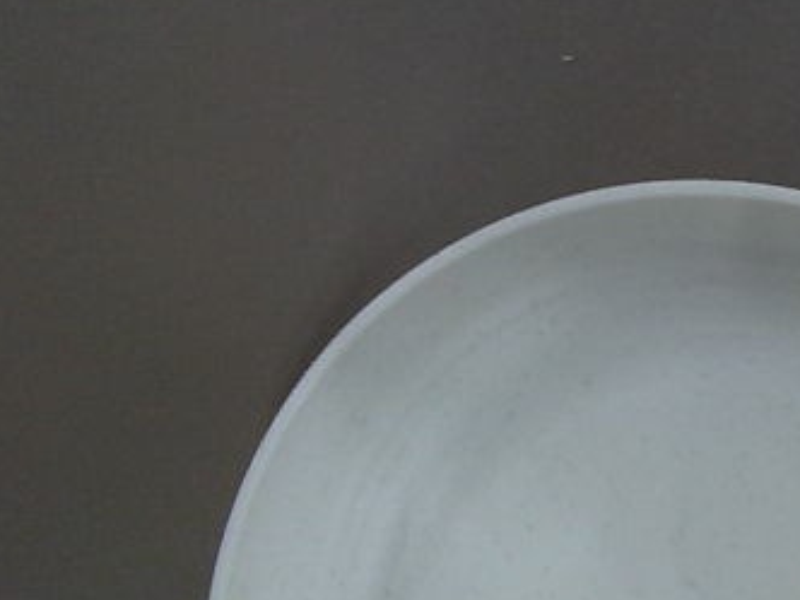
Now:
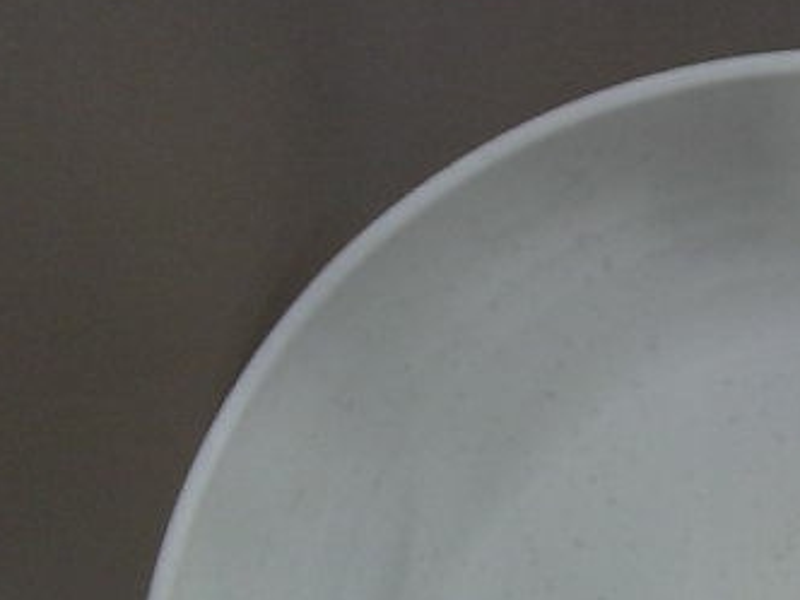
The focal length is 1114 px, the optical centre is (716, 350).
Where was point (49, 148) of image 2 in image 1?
[146, 202]
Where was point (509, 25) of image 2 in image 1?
[483, 121]
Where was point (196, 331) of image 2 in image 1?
[250, 341]
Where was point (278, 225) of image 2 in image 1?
[312, 264]
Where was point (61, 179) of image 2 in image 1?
[154, 226]
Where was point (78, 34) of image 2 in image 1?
[169, 119]
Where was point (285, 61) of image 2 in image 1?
[320, 143]
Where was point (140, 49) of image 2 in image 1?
[215, 131]
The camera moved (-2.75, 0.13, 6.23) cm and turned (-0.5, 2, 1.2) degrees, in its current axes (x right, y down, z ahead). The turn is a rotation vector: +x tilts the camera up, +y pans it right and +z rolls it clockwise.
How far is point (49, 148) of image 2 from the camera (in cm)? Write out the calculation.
Match in image 1: (146, 202)
Lens distortion: small
Without the rotation = (146, 202) rotated by (0.5, -2, -1.2) degrees = (92, 202)
Shift in y = 202 − 148 = 54 px
Pixels from centre = 202 − 350 = -148 px
Depth = (focal length × move down − pixels from centre × move ahead) / shift = (1114 × 0.13 − (-148) × 6.23) / 54 = (144.82 − (-922.04)) / 54 = 1066.86 / 54 = 19.8 cm
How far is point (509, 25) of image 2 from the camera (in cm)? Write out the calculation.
Match in image 1: (483, 121)
Lens distortion: small
Without the rotation = (483, 121) rotated by (0.5, -2, -1.2) degrees = (437, 114)
Shift in y = 114 − 25 = 89 px
Pixels from centre = 114 − 350 = -236 px
Depth = (focal length × move down − pixels from centre × move ahead) / shift = (1114 × 0.13 − (-236) × 6.23) / 89 = (144.82 − (-1470.28)) / 89 = 1615.1 / 89 = 18.1 cm
